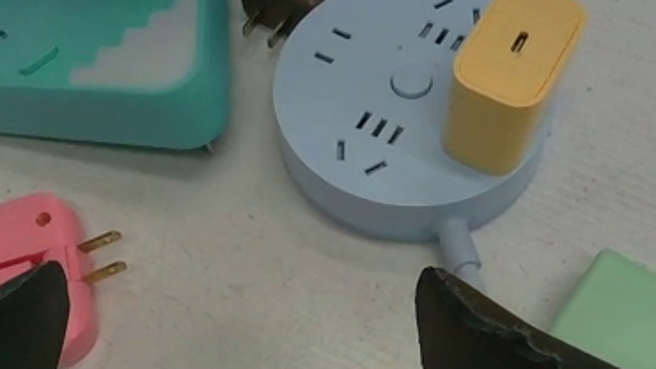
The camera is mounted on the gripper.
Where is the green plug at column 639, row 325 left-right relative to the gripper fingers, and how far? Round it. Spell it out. Right five inches
